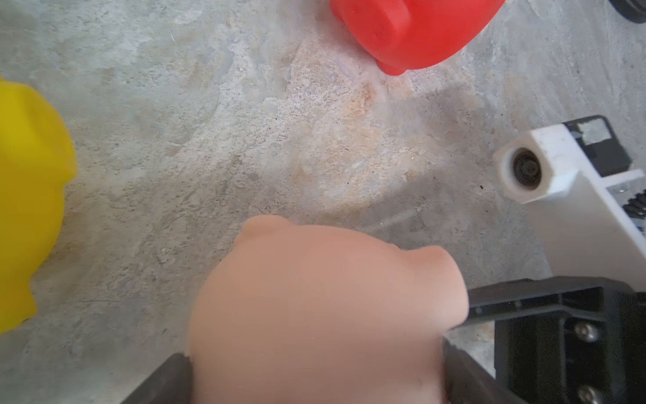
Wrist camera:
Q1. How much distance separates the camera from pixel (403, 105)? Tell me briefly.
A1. The depth of pixel (403, 105) is 213mm.

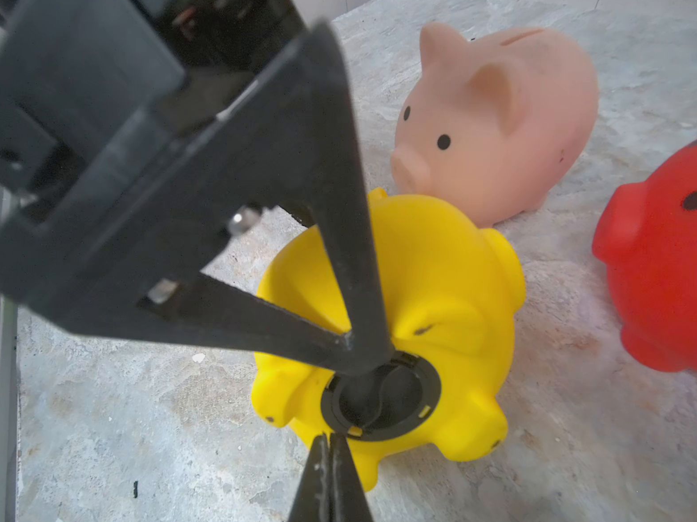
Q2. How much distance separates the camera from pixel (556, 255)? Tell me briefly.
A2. The depth of pixel (556, 255) is 216mm.

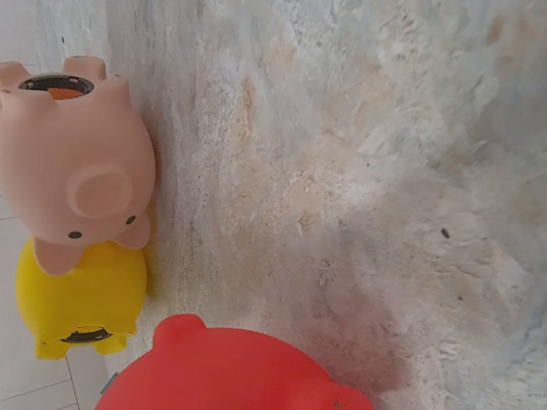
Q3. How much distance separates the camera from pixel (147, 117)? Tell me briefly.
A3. The depth of pixel (147, 117) is 338mm.

